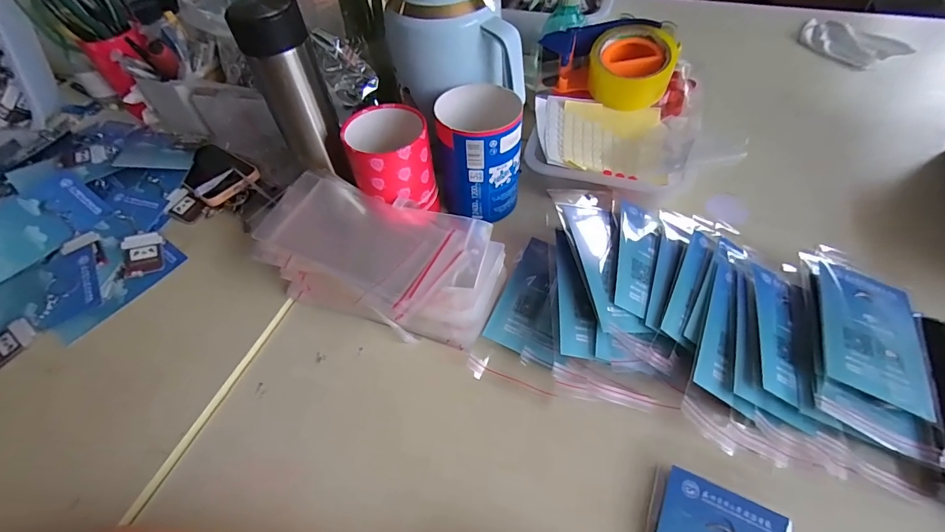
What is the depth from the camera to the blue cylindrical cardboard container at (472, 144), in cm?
48.1
